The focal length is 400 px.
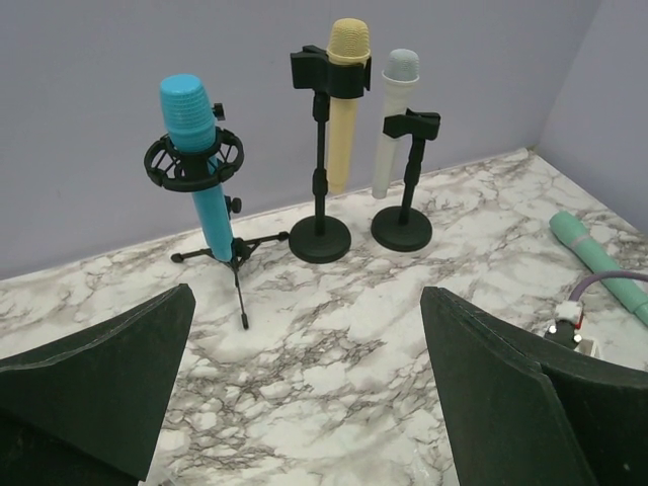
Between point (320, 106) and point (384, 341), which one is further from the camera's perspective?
point (384, 341)

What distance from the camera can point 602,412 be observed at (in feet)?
0.18

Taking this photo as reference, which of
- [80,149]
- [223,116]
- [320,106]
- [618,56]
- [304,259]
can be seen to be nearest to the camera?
[223,116]

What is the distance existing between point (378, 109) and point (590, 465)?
703 millimetres

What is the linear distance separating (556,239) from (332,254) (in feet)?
1.35

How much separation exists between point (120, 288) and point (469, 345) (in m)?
0.64

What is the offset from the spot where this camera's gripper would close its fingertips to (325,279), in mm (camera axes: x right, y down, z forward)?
(4, 33, 496)

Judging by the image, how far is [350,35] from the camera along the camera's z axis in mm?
433

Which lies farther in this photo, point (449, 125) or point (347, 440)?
point (449, 125)

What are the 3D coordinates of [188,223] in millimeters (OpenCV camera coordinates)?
(-250, -45, 718)

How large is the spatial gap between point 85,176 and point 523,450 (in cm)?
66.5

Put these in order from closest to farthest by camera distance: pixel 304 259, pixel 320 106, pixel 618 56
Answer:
pixel 320 106, pixel 304 259, pixel 618 56

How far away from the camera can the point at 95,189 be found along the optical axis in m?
0.61

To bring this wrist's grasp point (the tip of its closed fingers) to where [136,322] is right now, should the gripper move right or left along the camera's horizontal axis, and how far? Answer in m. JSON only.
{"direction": "left", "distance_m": 0.044}

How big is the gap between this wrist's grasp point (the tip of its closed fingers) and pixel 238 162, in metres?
0.28

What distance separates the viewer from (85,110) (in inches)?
20.76

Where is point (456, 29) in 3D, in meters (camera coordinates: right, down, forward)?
(0.216, -0.363, 0.654)

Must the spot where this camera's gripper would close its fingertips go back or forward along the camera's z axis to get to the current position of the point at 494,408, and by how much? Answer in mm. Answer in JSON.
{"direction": "back", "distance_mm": 61}

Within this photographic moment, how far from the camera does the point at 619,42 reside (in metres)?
0.72

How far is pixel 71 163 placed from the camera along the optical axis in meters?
0.57

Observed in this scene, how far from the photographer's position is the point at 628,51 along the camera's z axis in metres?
0.71

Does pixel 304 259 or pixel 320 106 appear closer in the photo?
pixel 320 106

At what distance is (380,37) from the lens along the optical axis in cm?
61.4

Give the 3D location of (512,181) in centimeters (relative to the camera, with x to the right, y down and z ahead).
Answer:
(39.4, -14.0, 83.6)

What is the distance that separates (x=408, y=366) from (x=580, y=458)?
501mm

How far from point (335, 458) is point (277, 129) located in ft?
1.62

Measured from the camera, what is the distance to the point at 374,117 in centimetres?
71.4
